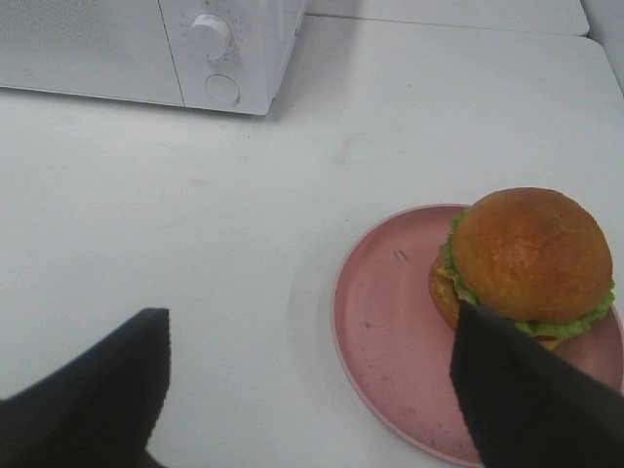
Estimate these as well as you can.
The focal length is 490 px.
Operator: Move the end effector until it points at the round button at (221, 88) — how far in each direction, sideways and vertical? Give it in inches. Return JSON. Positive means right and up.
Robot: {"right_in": -3.3, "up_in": 0.6}
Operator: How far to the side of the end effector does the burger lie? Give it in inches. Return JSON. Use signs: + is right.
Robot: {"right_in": 5.1}
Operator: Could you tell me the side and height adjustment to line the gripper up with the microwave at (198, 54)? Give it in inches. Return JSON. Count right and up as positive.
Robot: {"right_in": -3.8, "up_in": 2.0}
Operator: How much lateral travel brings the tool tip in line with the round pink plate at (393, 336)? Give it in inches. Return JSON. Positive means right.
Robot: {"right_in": 2.6}
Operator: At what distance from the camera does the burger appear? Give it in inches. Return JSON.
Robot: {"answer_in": 11.5}
